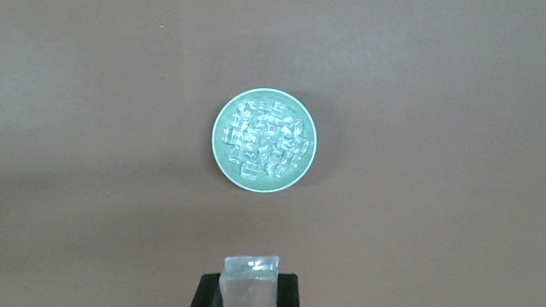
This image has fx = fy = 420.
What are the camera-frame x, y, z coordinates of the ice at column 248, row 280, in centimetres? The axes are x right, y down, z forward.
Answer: -0.9, 4.6, 14.2
